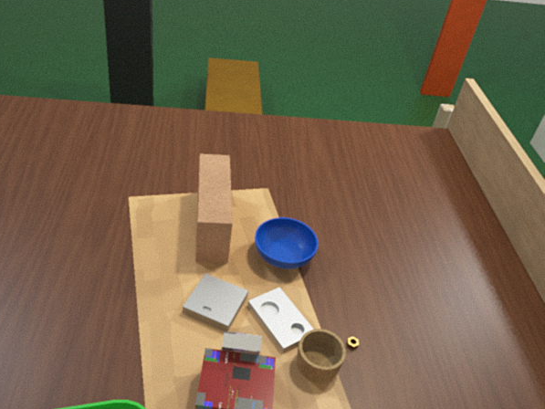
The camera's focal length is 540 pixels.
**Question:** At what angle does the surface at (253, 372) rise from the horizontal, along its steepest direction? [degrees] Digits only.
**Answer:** 0

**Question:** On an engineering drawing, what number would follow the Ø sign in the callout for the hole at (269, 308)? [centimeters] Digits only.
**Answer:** 3

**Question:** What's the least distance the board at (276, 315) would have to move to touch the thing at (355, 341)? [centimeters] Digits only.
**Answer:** 5

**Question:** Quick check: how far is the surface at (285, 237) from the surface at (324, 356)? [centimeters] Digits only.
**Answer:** 25

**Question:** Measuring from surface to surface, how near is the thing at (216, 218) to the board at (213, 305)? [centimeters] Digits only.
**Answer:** 4

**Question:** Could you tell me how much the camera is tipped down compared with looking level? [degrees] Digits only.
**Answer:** 41

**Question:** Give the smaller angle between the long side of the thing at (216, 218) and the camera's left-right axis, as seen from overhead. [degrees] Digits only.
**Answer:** 85

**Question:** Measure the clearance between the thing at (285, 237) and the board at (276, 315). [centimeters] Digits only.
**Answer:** 4

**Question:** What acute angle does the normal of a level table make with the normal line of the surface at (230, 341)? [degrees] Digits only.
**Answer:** 24

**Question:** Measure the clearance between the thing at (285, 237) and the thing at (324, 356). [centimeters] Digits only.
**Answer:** 14

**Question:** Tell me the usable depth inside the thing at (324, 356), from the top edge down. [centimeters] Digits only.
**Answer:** 3

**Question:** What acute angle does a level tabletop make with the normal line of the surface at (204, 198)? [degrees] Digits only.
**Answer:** 90

